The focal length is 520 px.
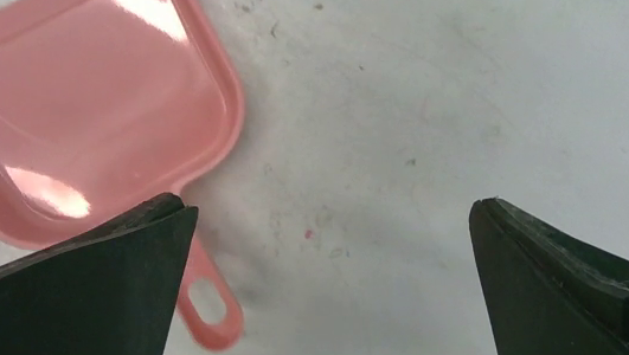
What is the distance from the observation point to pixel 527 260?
10.5 centimetres

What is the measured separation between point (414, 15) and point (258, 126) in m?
0.113

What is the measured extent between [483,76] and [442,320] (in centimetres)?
15.3

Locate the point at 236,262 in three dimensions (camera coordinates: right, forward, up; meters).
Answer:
(-0.044, 0.296, -0.047)

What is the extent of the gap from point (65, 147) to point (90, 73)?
1.60 inches

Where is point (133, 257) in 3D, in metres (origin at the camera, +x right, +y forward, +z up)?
(-0.038, 0.111, -0.017)

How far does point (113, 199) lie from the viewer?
0.923 feet

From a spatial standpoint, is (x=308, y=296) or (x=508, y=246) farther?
(x=308, y=296)

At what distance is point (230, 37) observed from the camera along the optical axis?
28.4 centimetres

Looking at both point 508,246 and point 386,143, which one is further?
point 386,143

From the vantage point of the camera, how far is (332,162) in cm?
30.0

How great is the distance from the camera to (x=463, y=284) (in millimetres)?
321

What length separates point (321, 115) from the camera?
296mm

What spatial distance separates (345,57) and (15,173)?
0.186 metres

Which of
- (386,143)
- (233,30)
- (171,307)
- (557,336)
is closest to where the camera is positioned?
(557,336)

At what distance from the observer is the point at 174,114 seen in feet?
0.926

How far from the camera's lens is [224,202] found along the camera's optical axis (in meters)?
0.292

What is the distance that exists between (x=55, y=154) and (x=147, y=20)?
0.085m

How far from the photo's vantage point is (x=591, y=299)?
3.14 inches

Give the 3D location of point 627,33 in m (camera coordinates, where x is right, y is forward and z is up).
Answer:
(0.209, 0.326, 0.096)

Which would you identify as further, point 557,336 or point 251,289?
point 251,289

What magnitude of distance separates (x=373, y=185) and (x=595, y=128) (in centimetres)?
15.6

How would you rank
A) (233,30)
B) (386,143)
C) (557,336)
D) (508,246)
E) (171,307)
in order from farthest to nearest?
(386,143) > (233,30) > (171,307) > (508,246) > (557,336)
